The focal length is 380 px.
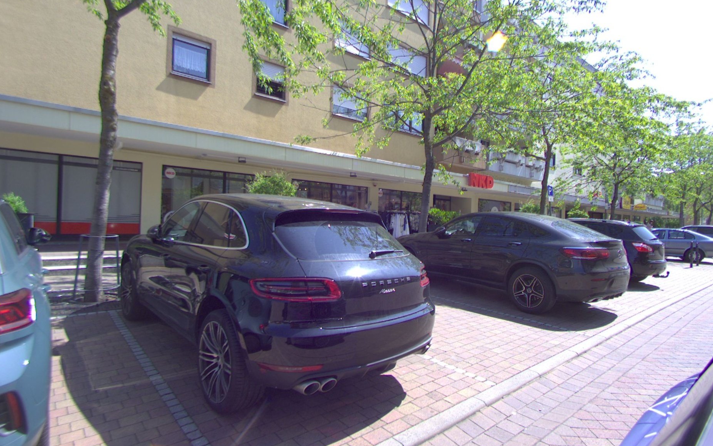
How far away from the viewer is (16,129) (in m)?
8.89

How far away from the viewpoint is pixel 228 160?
508 inches

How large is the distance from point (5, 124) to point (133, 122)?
2.47 meters

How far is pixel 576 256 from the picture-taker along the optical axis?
228 inches

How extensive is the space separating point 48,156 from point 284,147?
6.15 metres

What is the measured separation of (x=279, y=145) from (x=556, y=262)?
8.47 metres

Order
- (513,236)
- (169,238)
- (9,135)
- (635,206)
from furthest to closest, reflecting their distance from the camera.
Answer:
(635,206) → (9,135) → (513,236) → (169,238)

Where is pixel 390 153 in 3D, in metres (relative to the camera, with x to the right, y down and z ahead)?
(1.57, -3.11, 17.71)

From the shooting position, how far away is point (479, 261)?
23.2 ft

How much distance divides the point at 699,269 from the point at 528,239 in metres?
12.3

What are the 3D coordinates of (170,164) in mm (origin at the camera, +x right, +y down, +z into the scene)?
(-5723, -1741, 11737)

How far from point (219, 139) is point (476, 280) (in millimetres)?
7669

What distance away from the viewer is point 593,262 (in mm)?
5643

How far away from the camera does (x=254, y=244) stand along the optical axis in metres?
2.93

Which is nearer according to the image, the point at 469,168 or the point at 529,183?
the point at 469,168

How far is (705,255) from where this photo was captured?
16.9 m

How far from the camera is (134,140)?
9.67m

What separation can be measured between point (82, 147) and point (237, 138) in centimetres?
408

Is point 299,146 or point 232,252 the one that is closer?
point 232,252

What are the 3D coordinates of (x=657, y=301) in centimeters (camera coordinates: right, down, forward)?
(589, 147, 756)

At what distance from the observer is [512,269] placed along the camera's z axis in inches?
261

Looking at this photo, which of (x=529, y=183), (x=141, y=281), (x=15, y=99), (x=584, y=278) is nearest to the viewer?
(x=141, y=281)
